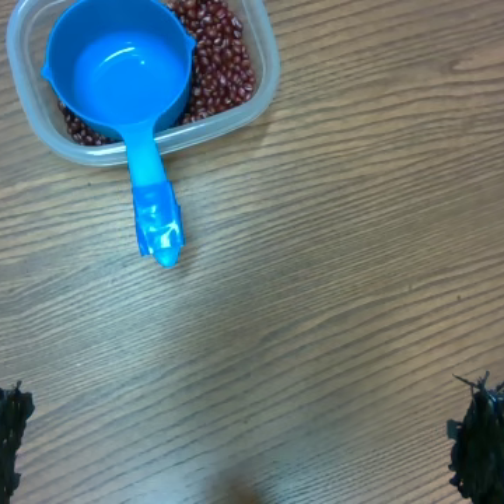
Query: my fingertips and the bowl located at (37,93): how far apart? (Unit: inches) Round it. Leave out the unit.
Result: 10
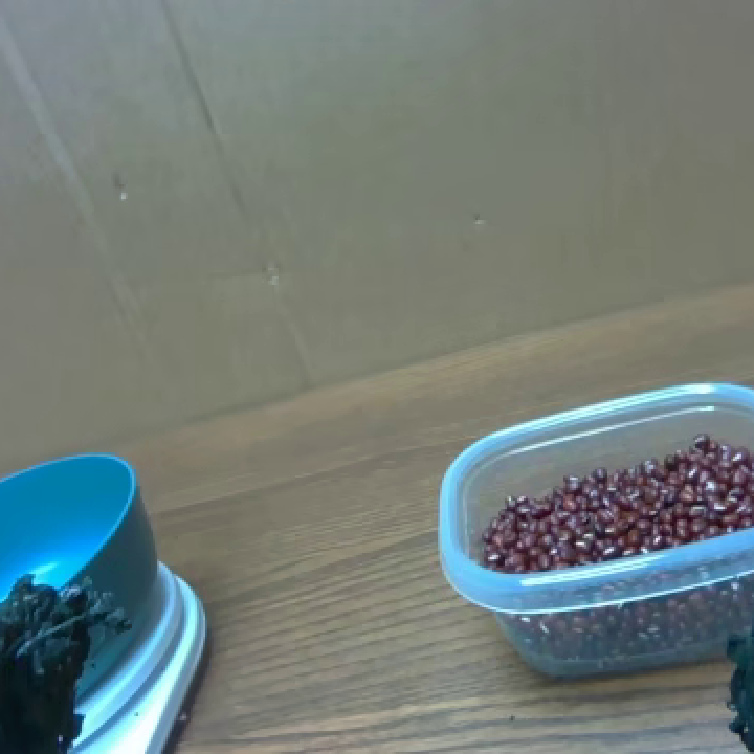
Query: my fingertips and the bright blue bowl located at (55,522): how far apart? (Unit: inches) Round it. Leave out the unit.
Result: 15
